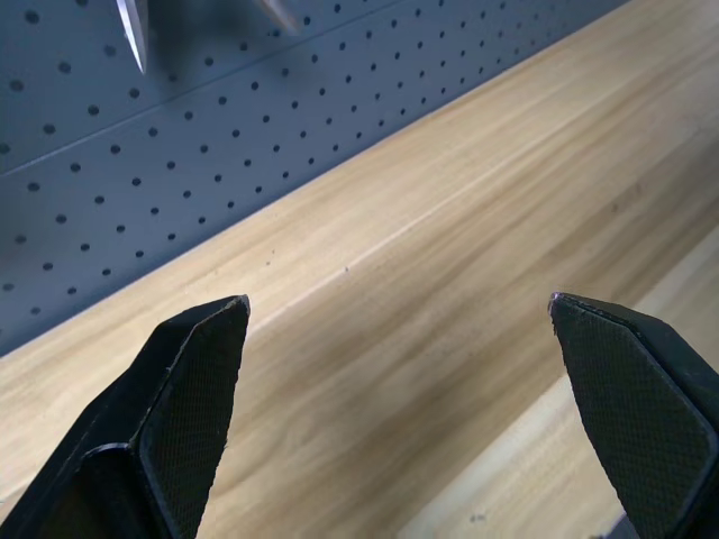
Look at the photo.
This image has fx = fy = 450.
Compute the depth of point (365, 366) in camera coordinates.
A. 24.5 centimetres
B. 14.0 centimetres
A
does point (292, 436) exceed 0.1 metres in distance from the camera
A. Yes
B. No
A
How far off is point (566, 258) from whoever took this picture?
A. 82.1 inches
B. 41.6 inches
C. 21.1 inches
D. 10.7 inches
D
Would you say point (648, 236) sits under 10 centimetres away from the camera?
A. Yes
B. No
B
